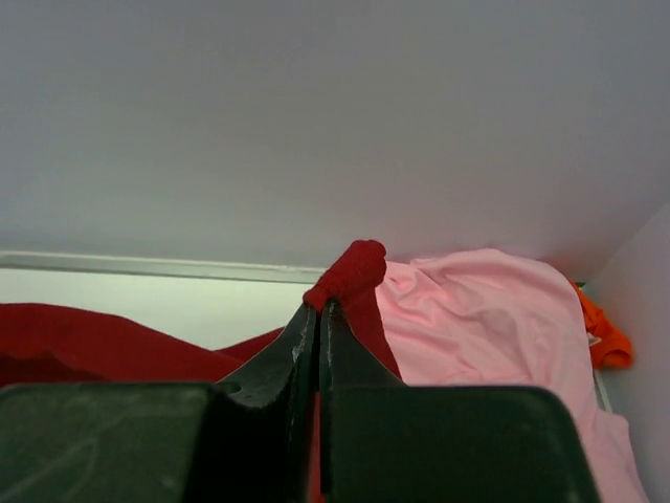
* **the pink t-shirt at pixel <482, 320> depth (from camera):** 26 in.
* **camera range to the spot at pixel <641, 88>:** 17 in.
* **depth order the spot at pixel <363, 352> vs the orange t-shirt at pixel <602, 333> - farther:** The orange t-shirt at pixel <602, 333>.
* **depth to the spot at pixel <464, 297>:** 27 in.
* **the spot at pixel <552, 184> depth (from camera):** 22 in.
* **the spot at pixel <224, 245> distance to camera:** 28 in.
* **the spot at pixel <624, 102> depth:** 18 in.
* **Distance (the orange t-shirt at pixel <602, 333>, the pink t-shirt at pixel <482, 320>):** 8 in.
